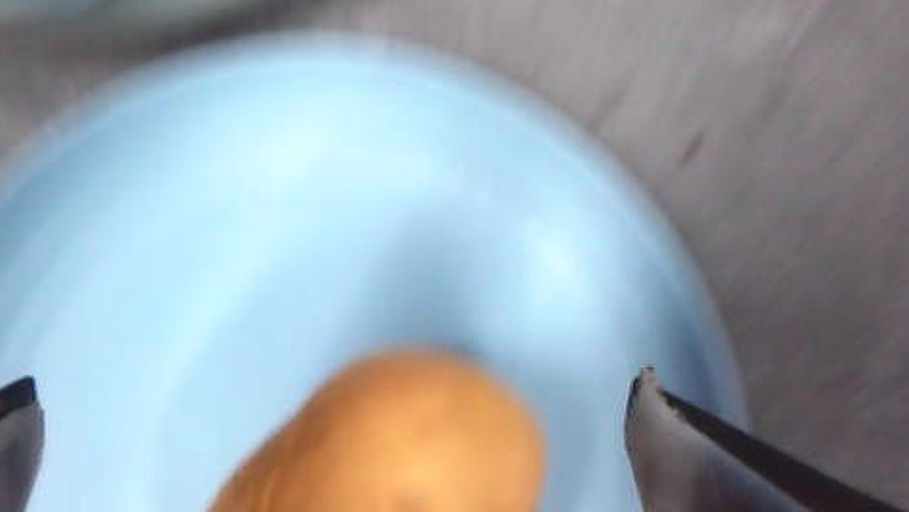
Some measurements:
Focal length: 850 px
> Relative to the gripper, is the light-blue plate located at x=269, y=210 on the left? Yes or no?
Yes
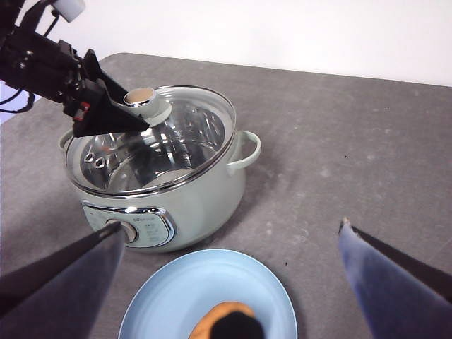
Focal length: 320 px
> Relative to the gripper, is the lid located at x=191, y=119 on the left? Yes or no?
Yes
